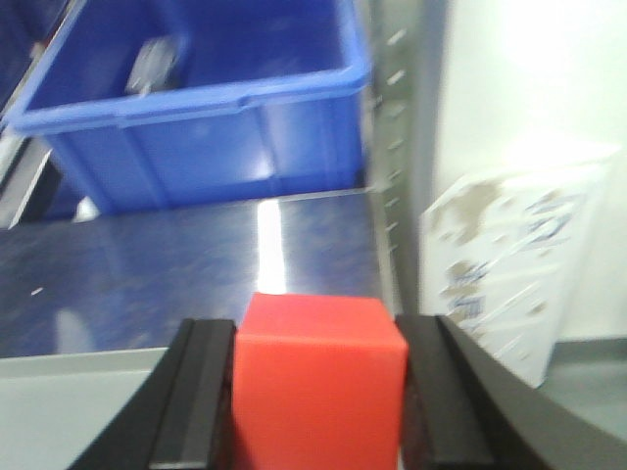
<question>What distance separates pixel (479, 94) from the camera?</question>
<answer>I'd estimate 69.4 centimeters.</answer>
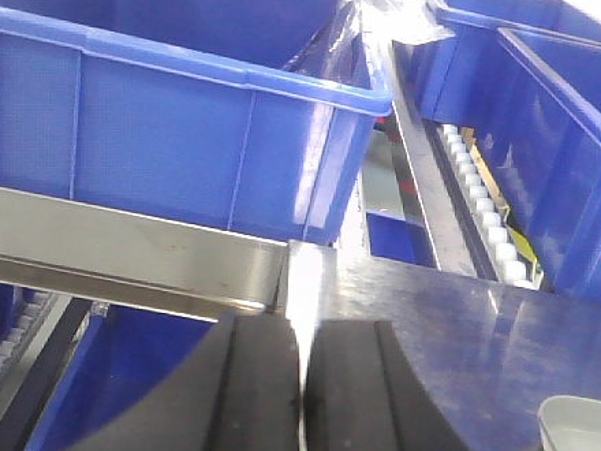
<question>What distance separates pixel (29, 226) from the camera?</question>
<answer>I'd estimate 57.6 centimeters.</answer>
